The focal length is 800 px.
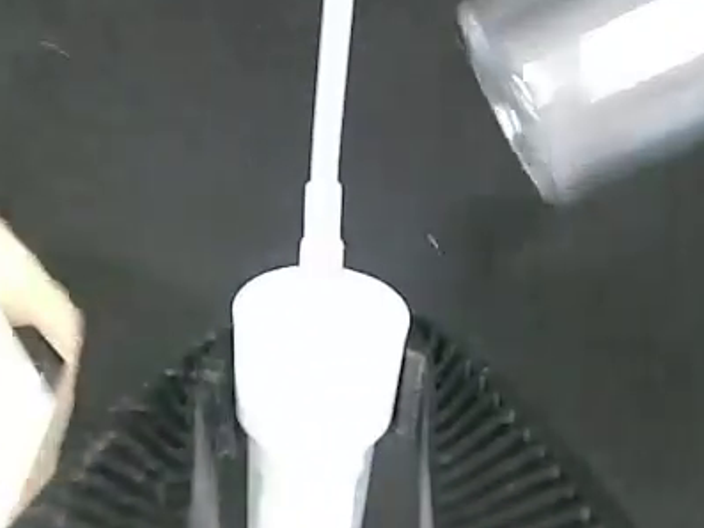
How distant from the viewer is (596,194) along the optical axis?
20.6 centimetres

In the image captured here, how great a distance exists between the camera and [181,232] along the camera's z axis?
0.209 meters

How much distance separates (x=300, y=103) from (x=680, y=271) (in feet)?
0.369

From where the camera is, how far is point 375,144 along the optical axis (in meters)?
0.200

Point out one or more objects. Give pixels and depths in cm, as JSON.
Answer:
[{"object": "bottle", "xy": [703, 15], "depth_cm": 18.5}]

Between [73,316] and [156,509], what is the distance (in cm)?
13.8

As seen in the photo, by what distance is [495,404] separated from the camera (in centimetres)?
11.2

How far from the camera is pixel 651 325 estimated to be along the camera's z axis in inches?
8.73

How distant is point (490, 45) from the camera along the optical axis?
0.616 feet

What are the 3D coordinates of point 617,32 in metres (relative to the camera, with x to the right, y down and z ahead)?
(0.063, -0.055, 0.187)

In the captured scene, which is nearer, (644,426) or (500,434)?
(500,434)

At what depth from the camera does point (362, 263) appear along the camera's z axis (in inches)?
8.41

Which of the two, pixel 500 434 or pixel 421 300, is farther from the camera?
pixel 421 300

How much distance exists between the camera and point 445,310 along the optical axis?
0.720 feet

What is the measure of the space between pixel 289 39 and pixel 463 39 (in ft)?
0.135

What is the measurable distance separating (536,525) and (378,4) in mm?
132

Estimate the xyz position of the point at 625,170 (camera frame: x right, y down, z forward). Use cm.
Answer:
(7.1, -2.4, 20.4)
